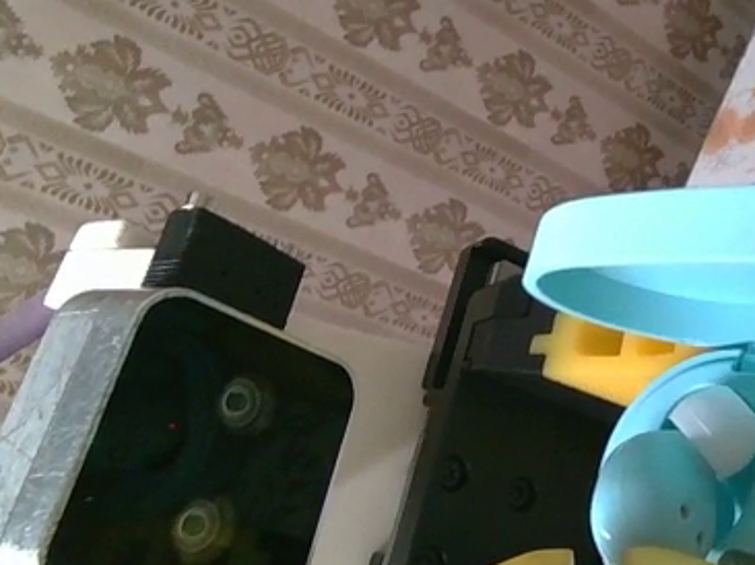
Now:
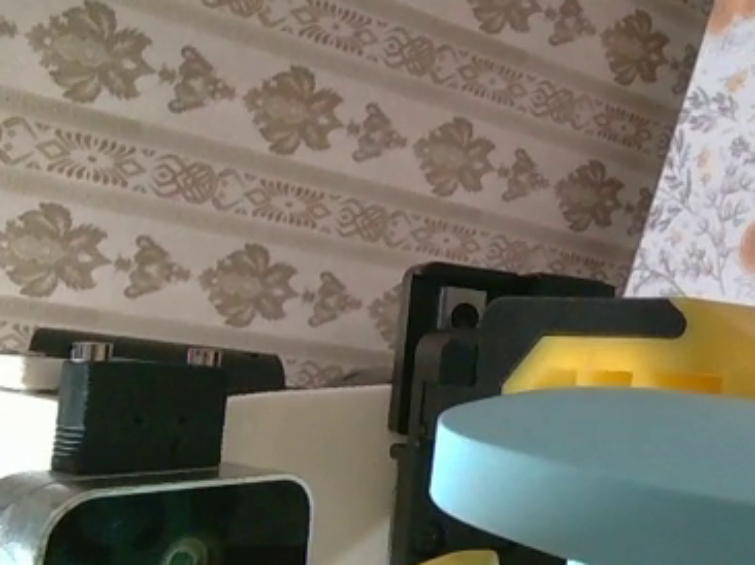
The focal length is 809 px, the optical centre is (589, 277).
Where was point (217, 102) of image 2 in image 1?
[223, 149]
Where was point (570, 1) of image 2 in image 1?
[576, 105]
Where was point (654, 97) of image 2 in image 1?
hidden
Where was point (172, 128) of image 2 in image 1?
[174, 168]
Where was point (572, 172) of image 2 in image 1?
hidden
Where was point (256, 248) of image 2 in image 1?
hidden
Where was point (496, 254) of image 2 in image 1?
hidden
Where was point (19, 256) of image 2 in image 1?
out of view
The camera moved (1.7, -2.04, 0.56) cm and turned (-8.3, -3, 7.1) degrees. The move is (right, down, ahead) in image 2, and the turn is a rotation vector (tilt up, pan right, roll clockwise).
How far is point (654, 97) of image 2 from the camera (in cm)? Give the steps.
In image 1: hidden, so can't triangulate
Depth by eye ≈ 76.5 cm
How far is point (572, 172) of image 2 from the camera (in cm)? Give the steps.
In image 1: hidden, so can't triangulate
Depth by eye ≈ 74.3 cm
